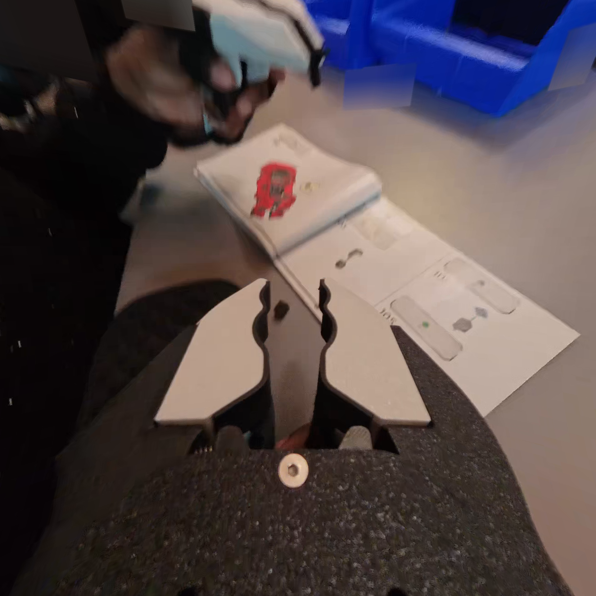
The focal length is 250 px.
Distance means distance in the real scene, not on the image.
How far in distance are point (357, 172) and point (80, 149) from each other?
0.831 feet

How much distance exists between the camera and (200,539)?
1.63 inches

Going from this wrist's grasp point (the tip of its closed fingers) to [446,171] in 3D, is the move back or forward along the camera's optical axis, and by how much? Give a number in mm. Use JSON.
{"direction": "forward", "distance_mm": 105}

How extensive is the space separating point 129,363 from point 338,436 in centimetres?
15.1

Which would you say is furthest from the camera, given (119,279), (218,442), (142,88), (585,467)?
(119,279)

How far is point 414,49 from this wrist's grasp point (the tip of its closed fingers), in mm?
347

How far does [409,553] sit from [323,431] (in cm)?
12.2

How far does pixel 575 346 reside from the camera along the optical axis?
158 millimetres

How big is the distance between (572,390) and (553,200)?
6.43 inches

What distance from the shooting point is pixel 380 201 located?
0.797ft

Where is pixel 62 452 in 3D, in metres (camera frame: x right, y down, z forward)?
(-0.150, 0.098, 0.159)

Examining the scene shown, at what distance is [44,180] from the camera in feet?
0.742

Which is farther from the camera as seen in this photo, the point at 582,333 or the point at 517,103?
the point at 517,103

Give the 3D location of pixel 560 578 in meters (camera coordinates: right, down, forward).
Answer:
(0.043, 0.046, 0.041)

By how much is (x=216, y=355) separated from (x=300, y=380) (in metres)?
0.103

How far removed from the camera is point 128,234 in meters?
0.277

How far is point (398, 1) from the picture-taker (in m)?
0.313

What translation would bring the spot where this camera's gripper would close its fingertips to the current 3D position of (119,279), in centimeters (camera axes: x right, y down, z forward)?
(-17.4, -0.9, 10.2)

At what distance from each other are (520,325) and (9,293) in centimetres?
34.2

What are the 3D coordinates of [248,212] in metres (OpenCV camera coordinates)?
(-0.050, -0.086, 0.250)

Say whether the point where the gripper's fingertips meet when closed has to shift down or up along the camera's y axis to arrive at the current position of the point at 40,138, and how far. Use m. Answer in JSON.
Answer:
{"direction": "up", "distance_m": 0.130}

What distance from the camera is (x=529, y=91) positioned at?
269 mm

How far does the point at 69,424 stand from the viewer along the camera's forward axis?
17.3 centimetres

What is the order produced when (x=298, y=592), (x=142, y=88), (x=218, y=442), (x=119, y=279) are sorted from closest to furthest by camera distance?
(x=298, y=592) → (x=218, y=442) → (x=142, y=88) → (x=119, y=279)

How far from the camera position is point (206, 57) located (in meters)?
0.156

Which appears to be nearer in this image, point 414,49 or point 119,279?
point 119,279

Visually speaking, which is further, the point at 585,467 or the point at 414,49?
the point at 414,49
